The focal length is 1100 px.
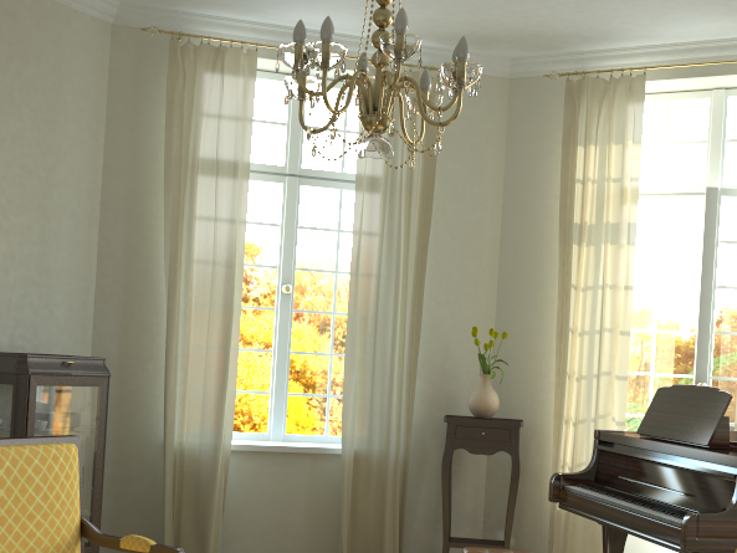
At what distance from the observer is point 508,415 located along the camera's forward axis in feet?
24.8

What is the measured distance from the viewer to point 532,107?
7.68 meters

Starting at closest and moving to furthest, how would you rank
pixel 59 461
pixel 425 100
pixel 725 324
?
pixel 425 100
pixel 59 461
pixel 725 324

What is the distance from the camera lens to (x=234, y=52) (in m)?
7.21

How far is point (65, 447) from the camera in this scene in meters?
4.42

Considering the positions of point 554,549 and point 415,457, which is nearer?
point 554,549

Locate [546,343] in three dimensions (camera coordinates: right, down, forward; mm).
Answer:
(1213, 457, 7454)

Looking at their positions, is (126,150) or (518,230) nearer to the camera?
(126,150)

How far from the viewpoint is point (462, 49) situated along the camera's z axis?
11.5 feet

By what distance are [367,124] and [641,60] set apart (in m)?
4.13

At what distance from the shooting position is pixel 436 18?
6.94m

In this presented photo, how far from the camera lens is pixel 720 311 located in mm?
6913

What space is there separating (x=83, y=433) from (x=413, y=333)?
227 centimetres

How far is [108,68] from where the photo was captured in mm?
7197

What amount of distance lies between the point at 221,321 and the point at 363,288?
97cm

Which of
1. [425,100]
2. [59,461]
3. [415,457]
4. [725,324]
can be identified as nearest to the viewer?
[425,100]

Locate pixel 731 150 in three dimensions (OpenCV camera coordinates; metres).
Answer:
(2.40, -0.83, 7.23)

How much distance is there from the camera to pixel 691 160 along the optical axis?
737 cm

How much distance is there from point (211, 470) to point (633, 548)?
2.87 m

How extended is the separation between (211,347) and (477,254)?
6.46 ft

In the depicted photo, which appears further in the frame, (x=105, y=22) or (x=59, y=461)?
(x=105, y=22)

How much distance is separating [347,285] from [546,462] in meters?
1.86

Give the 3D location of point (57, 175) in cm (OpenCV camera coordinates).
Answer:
(-187, -60, 684)
